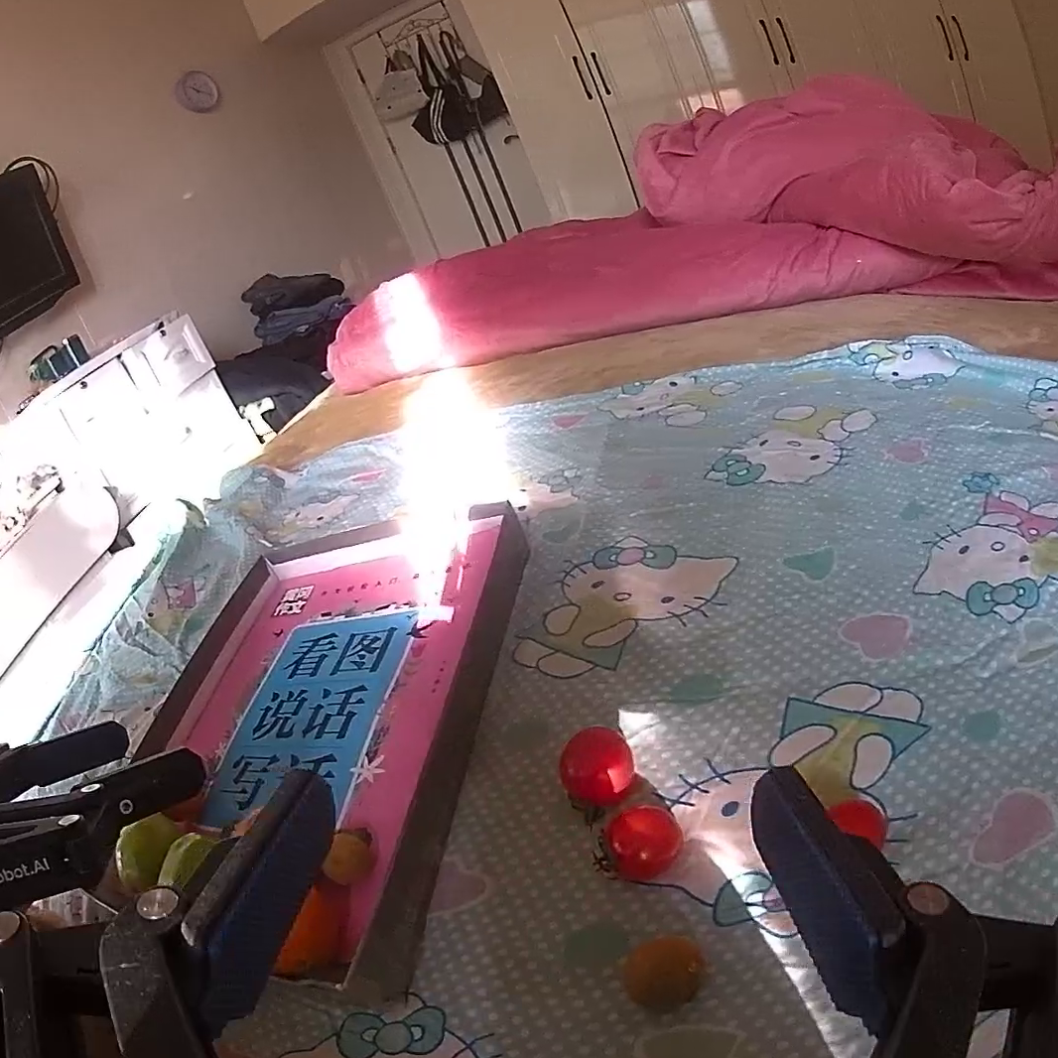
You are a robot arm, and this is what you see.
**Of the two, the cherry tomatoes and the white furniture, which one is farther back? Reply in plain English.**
Measured from the camera, the farther of the cherry tomatoes and the white furniture is the white furniture.

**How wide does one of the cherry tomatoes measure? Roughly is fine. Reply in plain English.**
A gripper closing on one of the cherry tomatoes needs an opening of about 3 cm.

